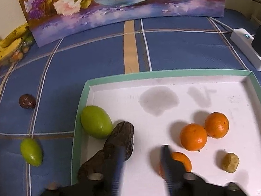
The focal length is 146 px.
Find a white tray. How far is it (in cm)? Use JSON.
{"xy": [165, 73], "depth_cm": 21.1}
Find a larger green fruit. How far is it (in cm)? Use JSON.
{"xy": [96, 121], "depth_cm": 17.8}
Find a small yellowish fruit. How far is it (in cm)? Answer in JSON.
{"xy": [230, 162], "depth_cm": 14.7}
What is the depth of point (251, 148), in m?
0.167
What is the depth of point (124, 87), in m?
0.230
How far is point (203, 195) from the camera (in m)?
0.059
